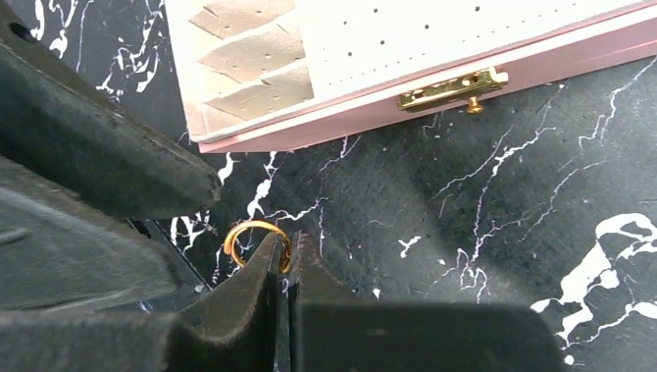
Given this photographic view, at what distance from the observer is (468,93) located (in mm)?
147

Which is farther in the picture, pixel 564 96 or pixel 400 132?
pixel 400 132

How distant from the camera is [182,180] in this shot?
12.9 cm

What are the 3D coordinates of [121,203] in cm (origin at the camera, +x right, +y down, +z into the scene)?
(-6.6, 0.6, 13.1)

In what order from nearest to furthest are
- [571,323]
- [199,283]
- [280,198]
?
[571,323] → [280,198] → [199,283]

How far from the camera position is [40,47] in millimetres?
126

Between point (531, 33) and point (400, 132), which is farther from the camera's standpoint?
point (400, 132)

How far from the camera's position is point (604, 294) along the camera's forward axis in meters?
0.195

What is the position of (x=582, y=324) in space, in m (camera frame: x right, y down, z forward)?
(0.118, 0.064, 0.200)

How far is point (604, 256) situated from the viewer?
0.636 feet

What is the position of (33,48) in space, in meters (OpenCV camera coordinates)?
(-0.088, -0.041, 0.123)

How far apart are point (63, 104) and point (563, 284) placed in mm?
216

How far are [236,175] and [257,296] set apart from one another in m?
0.210

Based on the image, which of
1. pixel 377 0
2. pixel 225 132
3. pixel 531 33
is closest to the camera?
pixel 531 33

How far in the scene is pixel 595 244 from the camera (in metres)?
0.195

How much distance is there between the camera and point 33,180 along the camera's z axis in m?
0.092

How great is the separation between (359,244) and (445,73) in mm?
130

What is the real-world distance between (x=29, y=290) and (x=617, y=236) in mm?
220

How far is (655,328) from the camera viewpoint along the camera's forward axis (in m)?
0.187

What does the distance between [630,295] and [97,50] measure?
39.8 centimetres

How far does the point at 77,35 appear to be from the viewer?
0.360 metres

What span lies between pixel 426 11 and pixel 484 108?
0.275 feet

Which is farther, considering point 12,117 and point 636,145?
point 636,145
